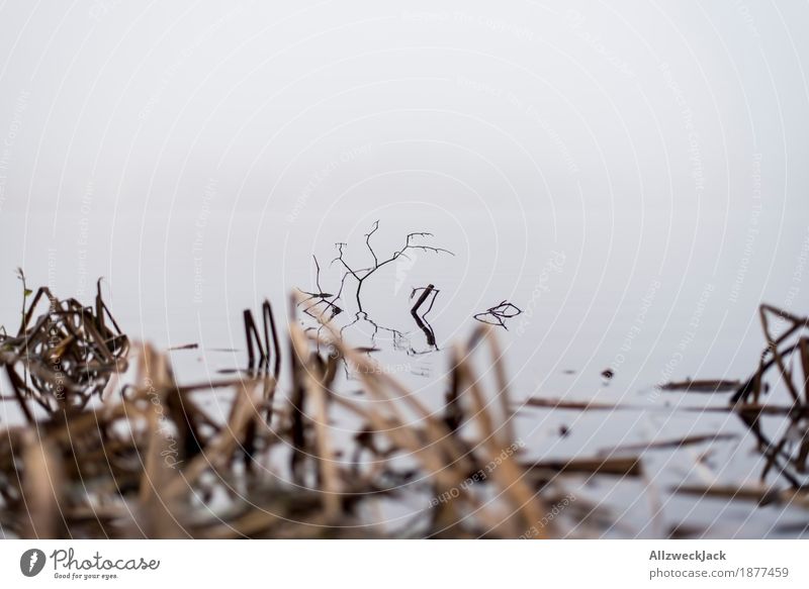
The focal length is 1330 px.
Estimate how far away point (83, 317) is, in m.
3.158
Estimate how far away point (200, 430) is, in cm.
283.1
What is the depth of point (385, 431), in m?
2.769
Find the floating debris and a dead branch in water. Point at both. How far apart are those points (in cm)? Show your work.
Floating debris: at (668, 444), depth ≈ 289.4 cm
Dead branch in water: at (376, 262), depth ≈ 429.1 cm
Gap in the image plane ≈ 79.5 cm
Depth gap = 429.1 - 289.4 = 139.7 cm
Distance = sqrt(gap in the image plane^2 + depth gap^2) = sqrt(79.5^2 + 139.7^2) = 160.7 cm
